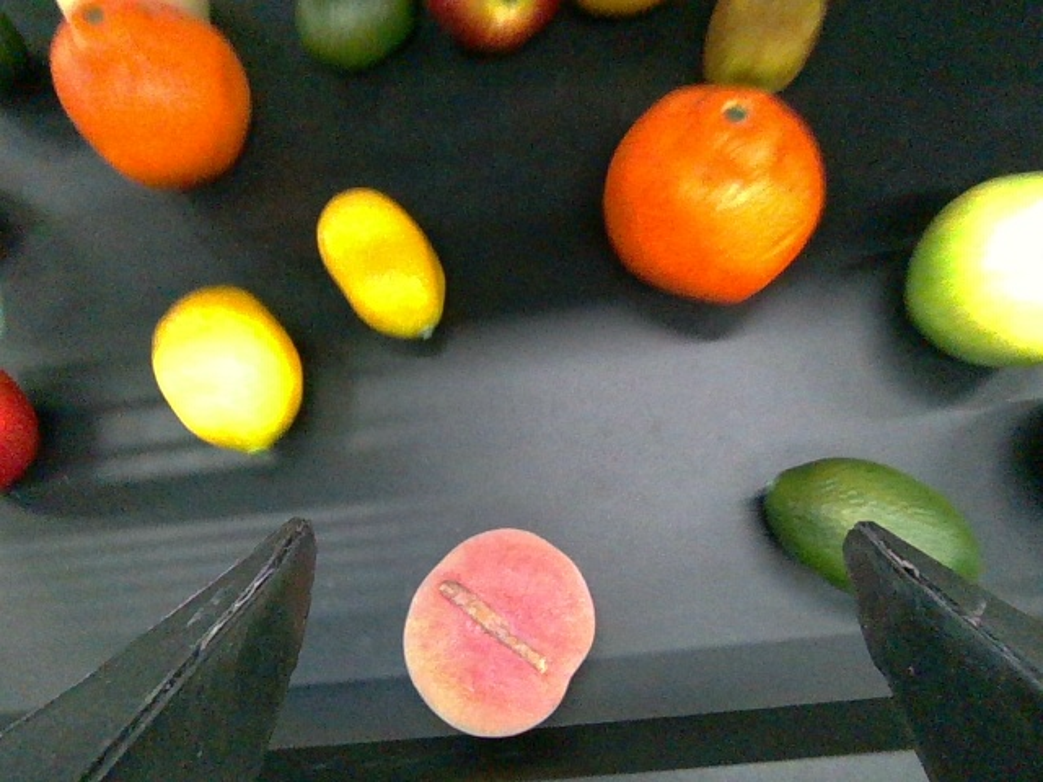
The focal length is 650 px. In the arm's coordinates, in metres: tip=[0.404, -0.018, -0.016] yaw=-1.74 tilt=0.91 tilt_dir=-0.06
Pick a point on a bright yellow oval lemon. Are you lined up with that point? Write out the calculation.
Bright yellow oval lemon: pixel (225, 367)
Spot straight below the gripper: (597, 614)
Gap right in the picture: about -0.158 m
Gap up in the picture: about 0.101 m
Picture right, in the arm's axes = (cos(yaw), sin(yaw)) = (cos(-1.74), sin(-1.74)) = (-0.168, -0.986)
Picture up, in the arm's axes = (-sin(yaw), cos(yaw)) = (0.986, -0.168)
Move = gap right * picture right + gap up * picture up = -0.158 * (-0.168, -0.986) + 0.101 * (0.986, -0.168) = (0.126, 0.139) m
Goal = tip + move = (0.404, -0.018) + (0.126, 0.139) = (0.530, 0.121) m
Distance to move = sqrt(0.126^2 + 0.139^2) = 0.188 m
Lined up (within 0.02 m)? 0.188 >= 0.02, so no
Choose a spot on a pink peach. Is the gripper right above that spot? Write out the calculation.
Pink peach: pixel (497, 629)
Spot straight below the gripper: (597, 614)
Gap right in the picture: about -0.037 m
Gap up in the picture: about -0.006 m
Picture right, in the arm's axes = (cos(yaw), sin(yaw)) = (cos(-1.74), sin(-1.74)) = (-0.168, -0.986)
Picture up, in the arm's axes = (-sin(yaw), cos(yaw)) = (0.986, -0.168)
Move = gap right * picture right + gap up * picture up = -0.037 * (-0.168, -0.986) + (-0.006) * (0.986, -0.168) = (0.000, 0.037) m
Goal = tip + move = (0.404, -0.018) + (0.000, 0.037) = (0.404, 0.019) m
Distance to move = sqrt(0.000^2 + 0.037^2) = 0.037 m
Lined up (within 0.02 m)? 0.037 >= 0.02, so no
